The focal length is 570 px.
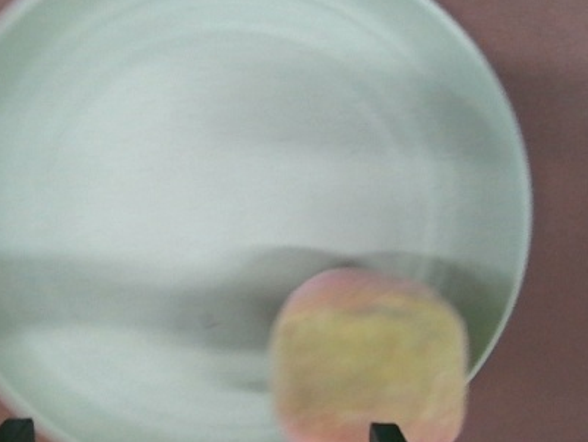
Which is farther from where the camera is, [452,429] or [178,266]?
[178,266]

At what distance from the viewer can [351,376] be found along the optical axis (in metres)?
0.194

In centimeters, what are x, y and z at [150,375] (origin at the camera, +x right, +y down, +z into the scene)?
(-6.5, 7.0, 25.2)

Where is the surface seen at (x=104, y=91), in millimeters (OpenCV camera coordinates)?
(-71, -49, 209)

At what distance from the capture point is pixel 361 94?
0.716ft

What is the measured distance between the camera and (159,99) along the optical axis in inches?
8.38

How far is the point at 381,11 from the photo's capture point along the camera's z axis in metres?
0.200

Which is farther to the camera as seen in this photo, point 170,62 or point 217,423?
point 217,423

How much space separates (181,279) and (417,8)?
0.454ft

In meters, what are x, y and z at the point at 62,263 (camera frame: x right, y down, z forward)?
(-0.097, 0.018, 0.230)

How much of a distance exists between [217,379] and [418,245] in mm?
107

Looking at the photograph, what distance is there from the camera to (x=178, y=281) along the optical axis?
0.238 m

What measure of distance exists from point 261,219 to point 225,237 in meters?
0.017

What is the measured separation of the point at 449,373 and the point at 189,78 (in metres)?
0.141

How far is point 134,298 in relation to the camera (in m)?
0.240

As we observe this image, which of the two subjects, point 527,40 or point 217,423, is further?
point 217,423

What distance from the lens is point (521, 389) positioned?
0.272 m

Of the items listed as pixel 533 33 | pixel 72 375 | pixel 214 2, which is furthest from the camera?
pixel 72 375

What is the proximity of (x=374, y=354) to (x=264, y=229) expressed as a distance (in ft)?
0.230

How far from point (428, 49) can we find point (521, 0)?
4.2cm

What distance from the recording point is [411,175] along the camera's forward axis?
0.229 metres

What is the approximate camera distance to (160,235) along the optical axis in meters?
0.231

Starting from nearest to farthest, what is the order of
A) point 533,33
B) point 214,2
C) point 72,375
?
point 214,2, point 533,33, point 72,375
